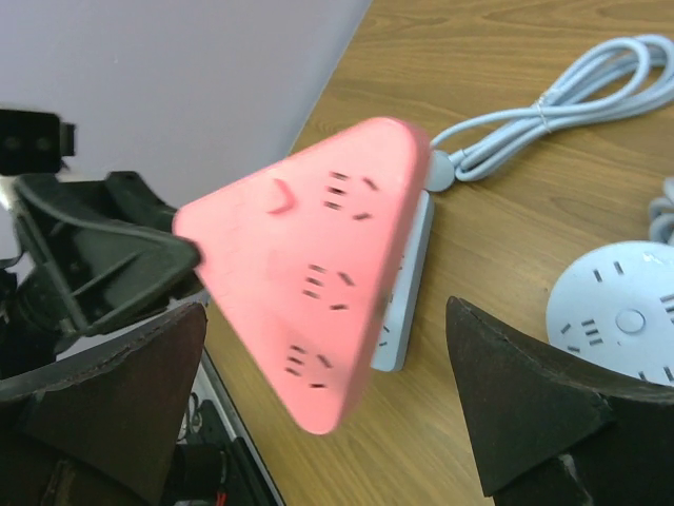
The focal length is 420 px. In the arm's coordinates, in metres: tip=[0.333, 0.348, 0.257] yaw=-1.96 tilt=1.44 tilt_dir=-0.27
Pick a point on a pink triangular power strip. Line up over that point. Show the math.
Pink triangular power strip: pixel (300, 241)
Spot straight below the gripper: (551, 397)
Offset right in the image ≈ -0.022 m
Offset up in the image ≈ 0.040 m
Image right, in the arm's axes = (cos(yaw), sin(yaw)) = (cos(-1.96), sin(-1.96)) = (-0.379, -0.925)
Image up, in the arm's axes = (-sin(yaw), cos(yaw)) = (0.925, -0.379)
Move = offset right × image right + offset up × image up = -0.022 × (-0.379, -0.925) + 0.040 × (0.925, -0.379) = (0.045, 0.005) m
New position = tip + move = (0.333, 0.348) + (0.045, 0.005) = (0.378, 0.353) m
Length of the move = √(0.045² + 0.005²) = 0.045 m
Already lined up (within 0.02 m)? 0.045 ≥ 0.02, so no
